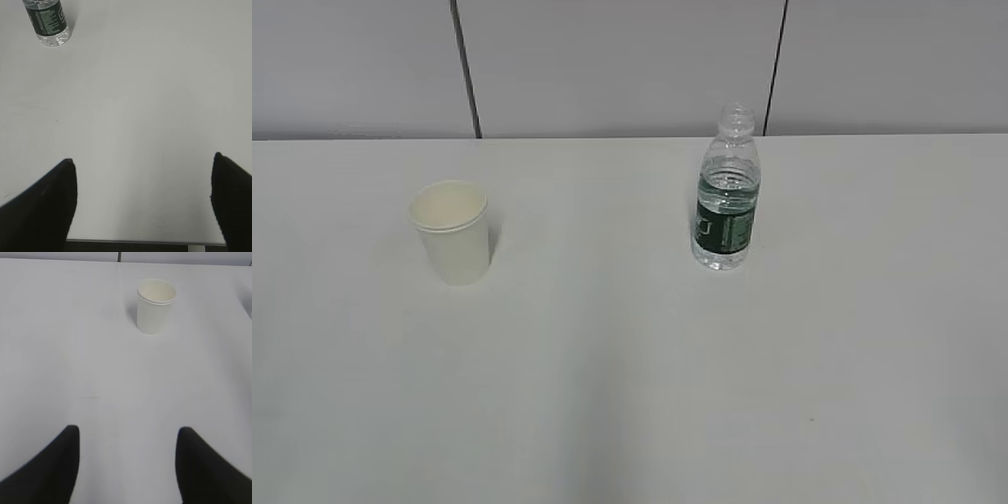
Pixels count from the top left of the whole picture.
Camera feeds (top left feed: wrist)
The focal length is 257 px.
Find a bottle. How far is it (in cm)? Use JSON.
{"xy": [48, 22], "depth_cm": 44.7}
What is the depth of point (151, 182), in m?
0.356
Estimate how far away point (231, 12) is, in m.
0.580
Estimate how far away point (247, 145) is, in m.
0.388
